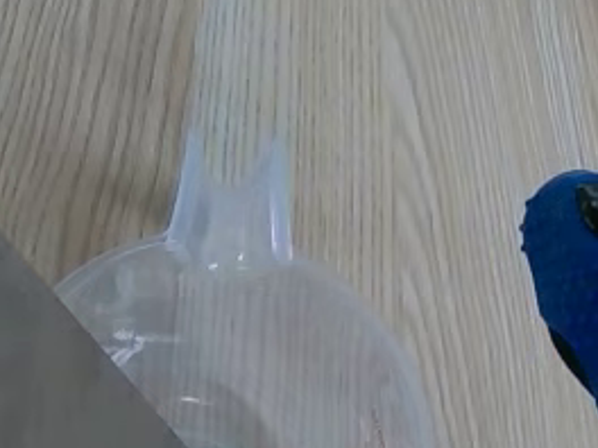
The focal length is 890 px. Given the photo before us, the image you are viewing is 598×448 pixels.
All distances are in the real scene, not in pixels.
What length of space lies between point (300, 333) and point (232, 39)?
12.2cm

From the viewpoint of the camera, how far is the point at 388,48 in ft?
1.165

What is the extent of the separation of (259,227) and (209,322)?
1.55 inches

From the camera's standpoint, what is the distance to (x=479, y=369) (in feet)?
0.987

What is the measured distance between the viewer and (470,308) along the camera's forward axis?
310mm

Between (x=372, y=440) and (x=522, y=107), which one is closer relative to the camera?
(x=372, y=440)

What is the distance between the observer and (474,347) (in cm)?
30.5

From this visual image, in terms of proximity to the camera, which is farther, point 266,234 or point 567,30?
point 567,30

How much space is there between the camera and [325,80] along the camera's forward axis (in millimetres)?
343

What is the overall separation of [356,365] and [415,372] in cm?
2.0

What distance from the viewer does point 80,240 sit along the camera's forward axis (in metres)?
0.295

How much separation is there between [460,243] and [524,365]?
4.8 cm

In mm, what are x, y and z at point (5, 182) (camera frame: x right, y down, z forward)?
(-101, -14, 299)

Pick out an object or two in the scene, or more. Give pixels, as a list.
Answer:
- clear measuring cup [381,426]

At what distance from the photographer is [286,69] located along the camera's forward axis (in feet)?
1.120

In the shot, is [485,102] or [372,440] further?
[485,102]

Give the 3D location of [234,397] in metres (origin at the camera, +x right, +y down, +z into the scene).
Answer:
(-0.020, 0.054, 0.280)

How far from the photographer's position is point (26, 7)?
331 mm
